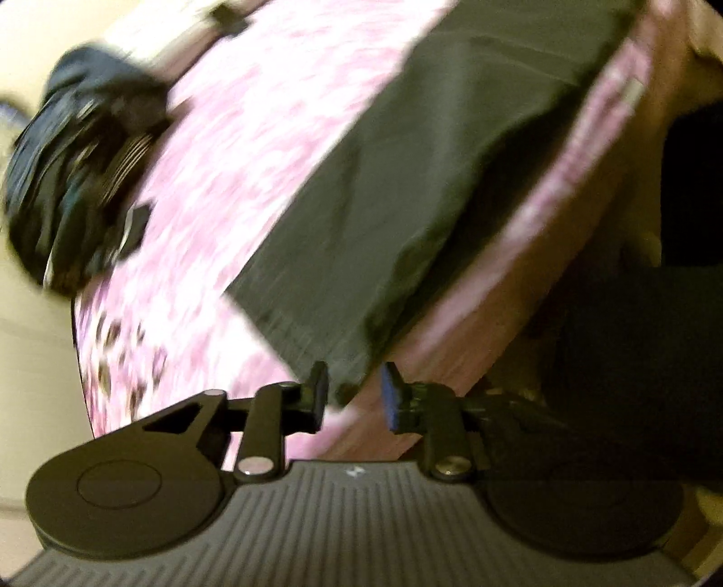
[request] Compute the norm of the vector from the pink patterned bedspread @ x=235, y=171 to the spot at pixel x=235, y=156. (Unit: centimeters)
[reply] about 3.4 cm
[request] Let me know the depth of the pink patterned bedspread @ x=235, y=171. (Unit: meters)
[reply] about 0.398 m
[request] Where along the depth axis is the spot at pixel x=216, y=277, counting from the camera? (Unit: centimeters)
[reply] about 34.4 cm
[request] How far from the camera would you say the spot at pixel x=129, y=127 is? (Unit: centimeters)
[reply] about 46.5 cm
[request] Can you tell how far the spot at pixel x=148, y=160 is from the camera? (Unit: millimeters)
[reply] about 554 mm
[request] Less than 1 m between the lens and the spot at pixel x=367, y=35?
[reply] yes
